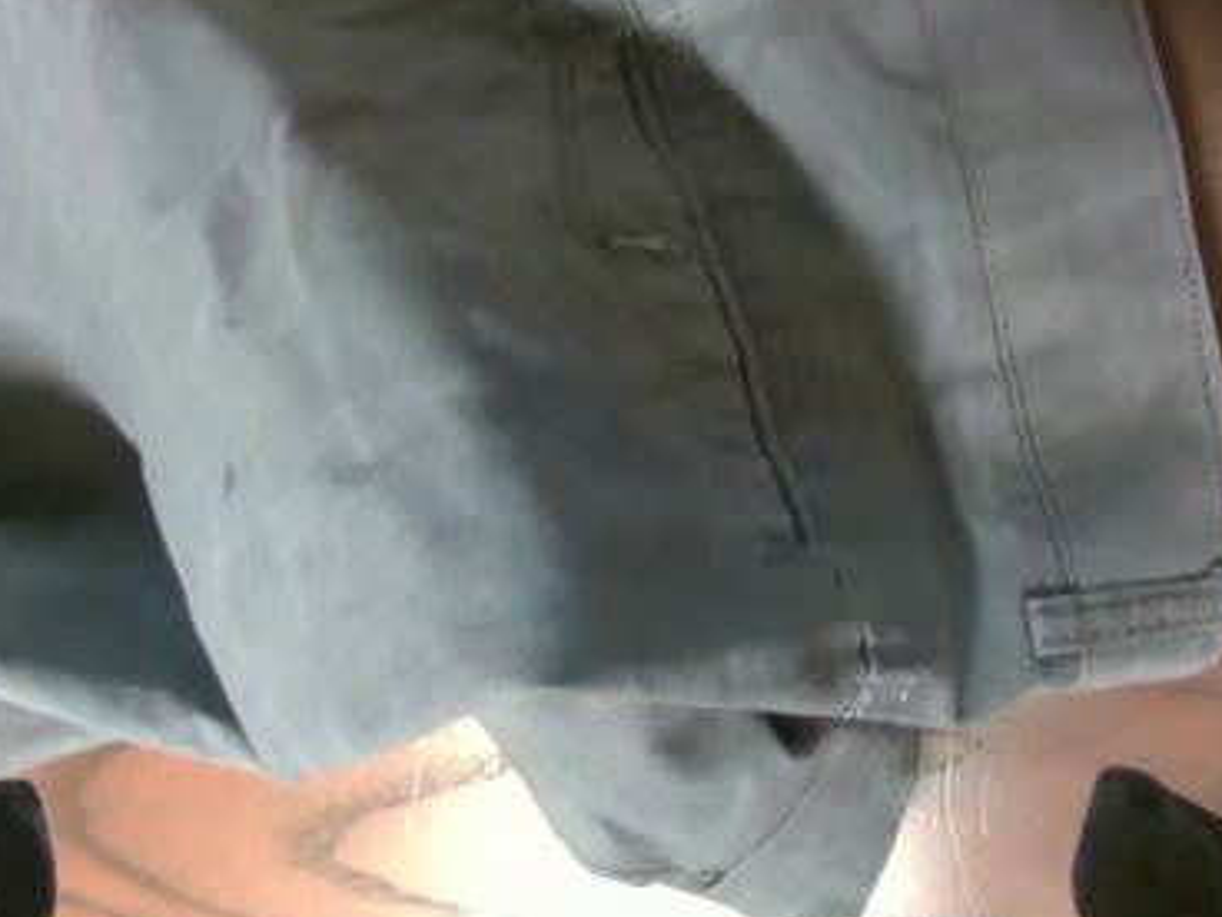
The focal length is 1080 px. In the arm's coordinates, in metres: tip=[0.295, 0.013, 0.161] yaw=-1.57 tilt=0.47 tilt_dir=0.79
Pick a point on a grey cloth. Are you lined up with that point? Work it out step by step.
Grey cloth: pixel (317, 313)
Spot straight below the gripper: (703, 670)
Error right in the image ≈ -0.065 m
Error up in the image ≈ 0.051 m
Image right, in the arm's axes = (cos(yaw), sin(yaw)) = (cos(-1.57), sin(-1.57)) = (0.001, -1.000)
Image up, in the arm's axes = (-sin(yaw), cos(yaw)) = (1.000, 0.001)
Move = error right × image right + error up × image up = -0.065 × (0.001, -1.000) + 0.051 × (1.000, 0.001) = (0.051, 0.065) m
New position = tip + move = (0.295, 0.013) + (0.051, 0.065) = (0.346, 0.078) m
Distance to move = √(0.051² + 0.065²) = 0.083 m
Lined up (within 0.02 m)? 0.083 ≥ 0.02, so no
